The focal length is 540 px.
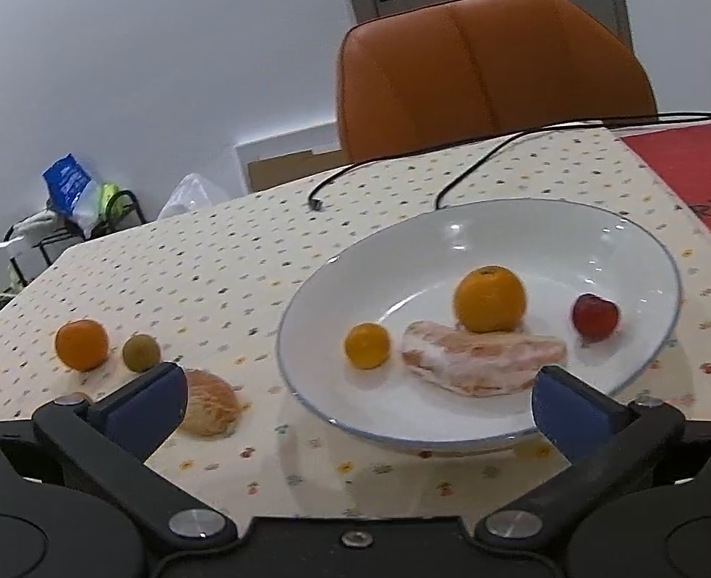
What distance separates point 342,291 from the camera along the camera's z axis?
1.073ft

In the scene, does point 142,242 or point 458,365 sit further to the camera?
point 142,242

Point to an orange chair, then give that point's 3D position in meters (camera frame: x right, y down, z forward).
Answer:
(494,73), at (0.201, -0.308, 0.717)

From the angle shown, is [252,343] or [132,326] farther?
[132,326]

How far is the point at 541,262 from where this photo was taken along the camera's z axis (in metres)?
0.316

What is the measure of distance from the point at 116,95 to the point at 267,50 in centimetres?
61.6

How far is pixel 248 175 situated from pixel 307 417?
1673 mm

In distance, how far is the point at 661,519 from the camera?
5.4cm

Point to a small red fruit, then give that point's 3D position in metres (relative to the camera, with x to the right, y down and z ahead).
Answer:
[595, 317], at (0.117, 0.016, 0.246)

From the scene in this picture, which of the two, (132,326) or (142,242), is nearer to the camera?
(132,326)

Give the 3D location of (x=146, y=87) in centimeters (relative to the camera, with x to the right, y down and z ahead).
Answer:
(-76.3, -71.6, 175.8)

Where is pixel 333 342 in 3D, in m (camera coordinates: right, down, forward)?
(-0.012, 0.030, 0.301)

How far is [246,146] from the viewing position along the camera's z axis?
5.981 ft

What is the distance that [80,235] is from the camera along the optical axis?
1.987 m

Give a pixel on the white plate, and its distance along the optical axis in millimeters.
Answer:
(642,362), 188 millimeters

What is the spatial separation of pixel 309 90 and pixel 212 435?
63.95 inches

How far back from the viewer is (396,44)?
676 millimetres

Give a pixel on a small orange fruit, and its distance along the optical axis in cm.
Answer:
[367,346], 28.4 cm

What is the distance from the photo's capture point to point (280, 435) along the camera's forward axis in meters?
0.269

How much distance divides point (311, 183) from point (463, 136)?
0.243 metres

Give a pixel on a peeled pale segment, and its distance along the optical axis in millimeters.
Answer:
(479, 359), 244 millimeters

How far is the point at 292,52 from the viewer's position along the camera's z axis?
1662 mm
